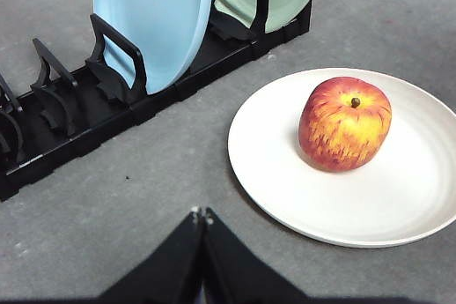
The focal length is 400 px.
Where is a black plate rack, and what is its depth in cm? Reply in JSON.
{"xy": [30, 133], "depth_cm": 40.7}
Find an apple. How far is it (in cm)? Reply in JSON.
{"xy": [345, 122], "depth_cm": 30.9}
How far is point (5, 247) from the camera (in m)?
0.338
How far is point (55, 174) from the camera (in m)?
0.389
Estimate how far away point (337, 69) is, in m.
0.417
